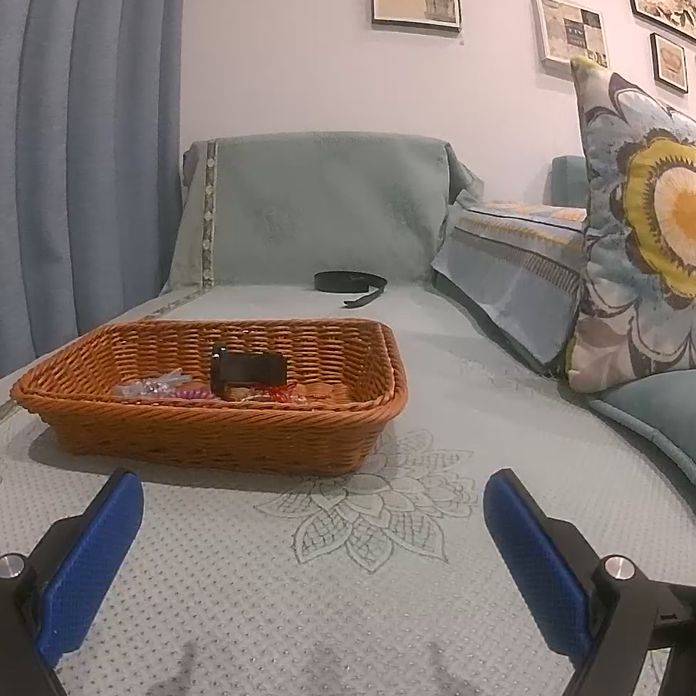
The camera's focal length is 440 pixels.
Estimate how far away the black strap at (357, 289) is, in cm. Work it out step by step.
Actual size ~ 17.5 cm
Opposite edges: (315, 289), (384, 289)
Size in pixels = 384 - 315 = 69 px
Distance = focal length * actual size / size in pixels = 440 * 17.5 / 69 = 111.6 cm
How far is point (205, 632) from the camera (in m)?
0.167
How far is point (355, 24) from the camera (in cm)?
115.2
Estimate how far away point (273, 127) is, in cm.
128.5
